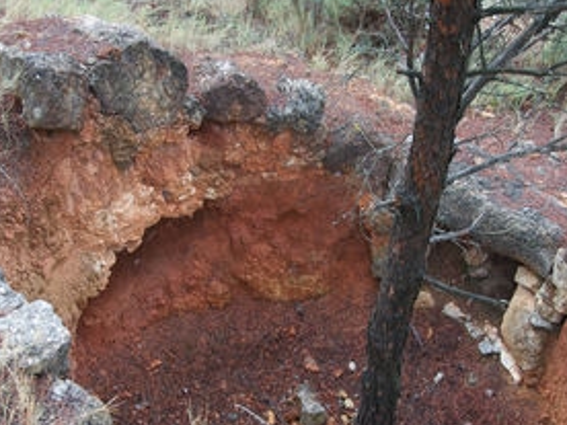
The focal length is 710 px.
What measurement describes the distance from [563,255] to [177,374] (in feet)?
9.08

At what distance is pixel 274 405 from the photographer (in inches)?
195

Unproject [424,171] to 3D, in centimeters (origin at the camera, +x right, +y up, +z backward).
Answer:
(47, 13, -238)

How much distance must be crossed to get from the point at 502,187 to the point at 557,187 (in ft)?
1.43

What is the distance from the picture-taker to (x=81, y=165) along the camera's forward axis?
4.78m

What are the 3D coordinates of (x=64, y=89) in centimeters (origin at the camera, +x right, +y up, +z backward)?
(-137, 76, -448)

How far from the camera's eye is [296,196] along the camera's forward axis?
5485 mm

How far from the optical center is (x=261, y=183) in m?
5.42

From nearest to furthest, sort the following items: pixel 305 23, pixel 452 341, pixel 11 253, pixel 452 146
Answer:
pixel 452 146 < pixel 11 253 < pixel 452 341 < pixel 305 23

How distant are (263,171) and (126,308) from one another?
1473 millimetres

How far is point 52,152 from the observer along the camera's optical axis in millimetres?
4640

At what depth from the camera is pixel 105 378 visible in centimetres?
486

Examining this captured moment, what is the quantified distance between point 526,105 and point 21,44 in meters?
4.31

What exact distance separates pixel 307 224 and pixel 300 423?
5.24ft

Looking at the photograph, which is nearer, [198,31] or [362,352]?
[362,352]

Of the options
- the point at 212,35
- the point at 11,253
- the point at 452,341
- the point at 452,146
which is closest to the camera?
the point at 452,146

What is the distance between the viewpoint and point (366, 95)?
19.1 ft

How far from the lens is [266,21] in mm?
7386

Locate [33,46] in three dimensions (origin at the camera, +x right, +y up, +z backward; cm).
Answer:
(-165, 109, -477)

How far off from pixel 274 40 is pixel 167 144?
6.76 feet

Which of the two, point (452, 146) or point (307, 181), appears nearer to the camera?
point (452, 146)

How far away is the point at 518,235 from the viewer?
4.53m

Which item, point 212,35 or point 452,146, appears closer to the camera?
point 452,146
